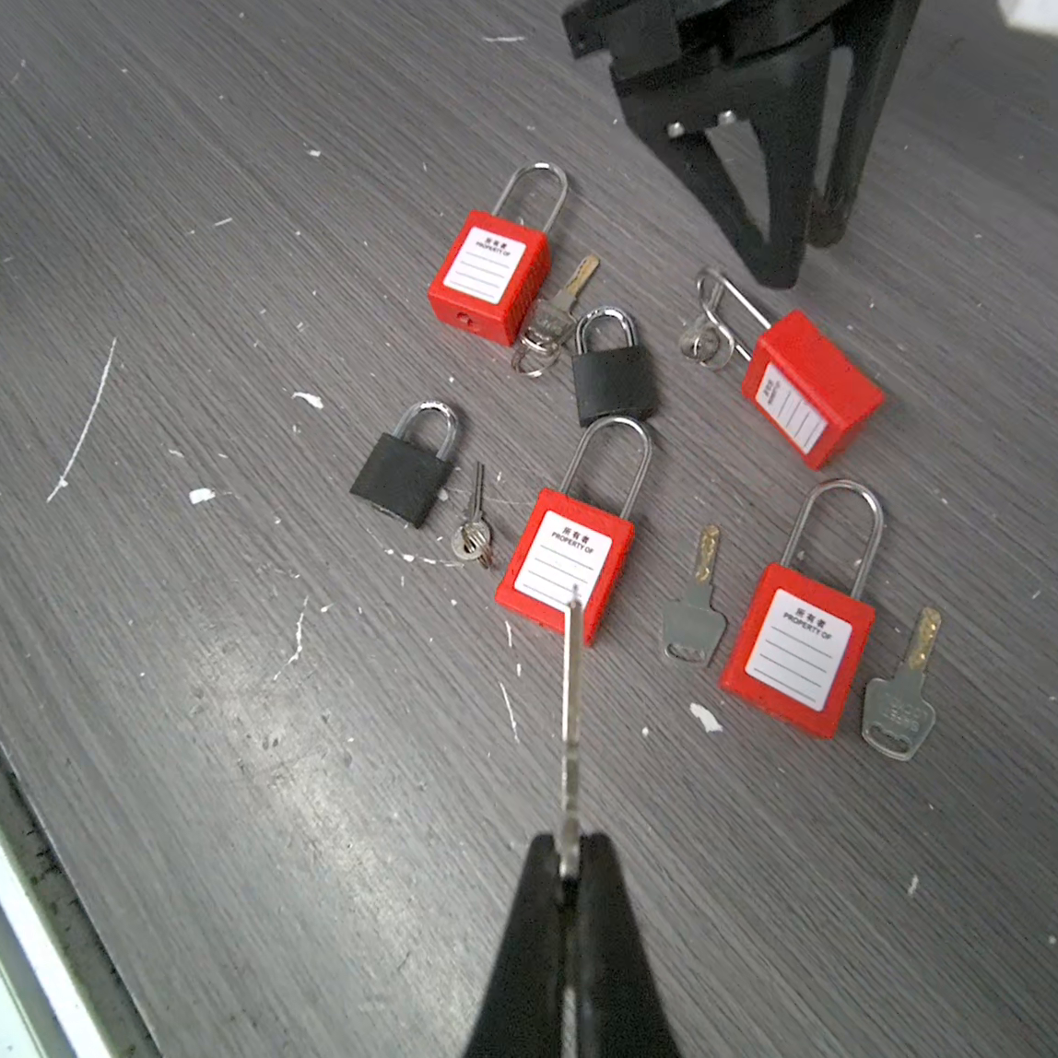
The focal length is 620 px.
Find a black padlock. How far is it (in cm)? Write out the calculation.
Position in the image: (403, 476)
Endpoints: (384, 510), (443, 404)
Apparent span = sqrt((443 - 384)^2 + (510 - 404)^2) = 121 px
True span ≈ 5.4 cm
Depth = focal length * true span / apparent span = 620 * 5.4 / 121 = 27.7 cm
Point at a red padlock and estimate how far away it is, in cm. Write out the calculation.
Position in the image: (803, 637)
Endpoints: (761, 579), (873, 624)
Apparent span = sqrt((873 - 761)^2 + (624 - 579)^2) = 121 px
True span ≈ 4.0 cm
Depth = focal length * true span / apparent span = 620 * 4.0 / 121 = 20.5 cm
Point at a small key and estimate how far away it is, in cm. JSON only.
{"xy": [895, 710], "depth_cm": 22.0}
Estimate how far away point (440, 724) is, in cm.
23.6
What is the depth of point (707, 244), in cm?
28.7
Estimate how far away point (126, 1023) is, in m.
0.223
